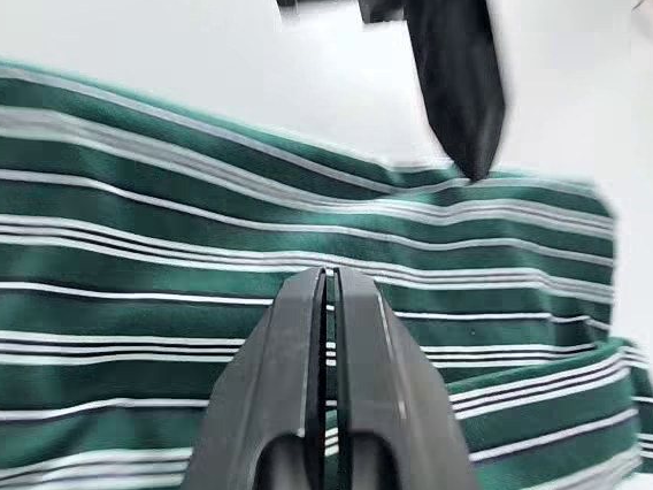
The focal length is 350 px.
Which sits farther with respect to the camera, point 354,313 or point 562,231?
point 562,231

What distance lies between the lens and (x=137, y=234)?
148mm

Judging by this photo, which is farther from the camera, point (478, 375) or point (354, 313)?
point (478, 375)

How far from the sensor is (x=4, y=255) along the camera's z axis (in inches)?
5.04

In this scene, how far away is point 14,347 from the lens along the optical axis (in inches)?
4.73

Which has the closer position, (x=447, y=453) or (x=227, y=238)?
(x=447, y=453)

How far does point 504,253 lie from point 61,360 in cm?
21.0

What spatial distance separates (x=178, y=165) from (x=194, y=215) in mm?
24

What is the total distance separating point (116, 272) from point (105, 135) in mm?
59

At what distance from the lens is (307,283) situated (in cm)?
8.2

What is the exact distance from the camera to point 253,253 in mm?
164

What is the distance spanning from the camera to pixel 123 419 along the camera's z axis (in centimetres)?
12.5

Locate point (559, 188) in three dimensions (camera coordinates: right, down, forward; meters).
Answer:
(0.147, -0.036, 0.218)

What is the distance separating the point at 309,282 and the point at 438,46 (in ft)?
0.386

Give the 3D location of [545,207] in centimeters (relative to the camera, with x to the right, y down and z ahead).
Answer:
(13.5, -2.3, 21.2)

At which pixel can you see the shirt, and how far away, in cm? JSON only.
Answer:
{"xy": [140, 245], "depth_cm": 14.8}

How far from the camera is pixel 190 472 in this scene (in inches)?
2.18

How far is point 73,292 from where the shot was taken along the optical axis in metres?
0.132
